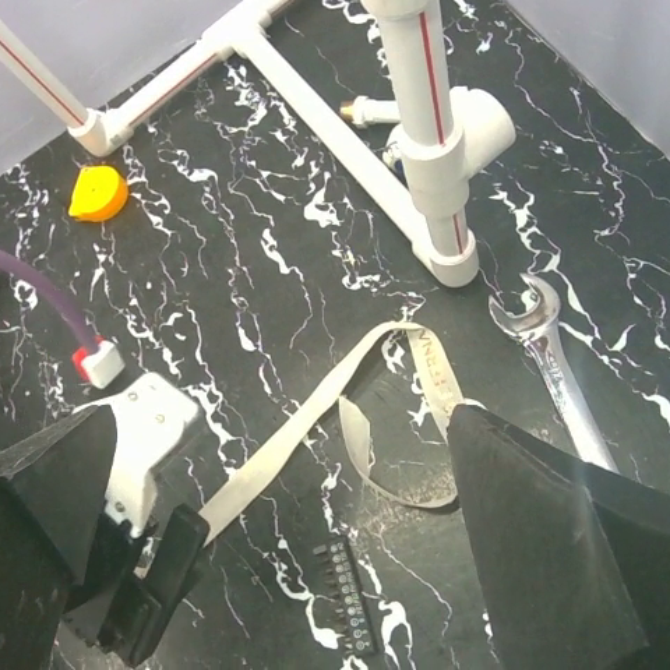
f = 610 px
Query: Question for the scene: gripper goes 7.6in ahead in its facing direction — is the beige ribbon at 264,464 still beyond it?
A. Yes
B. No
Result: B. No
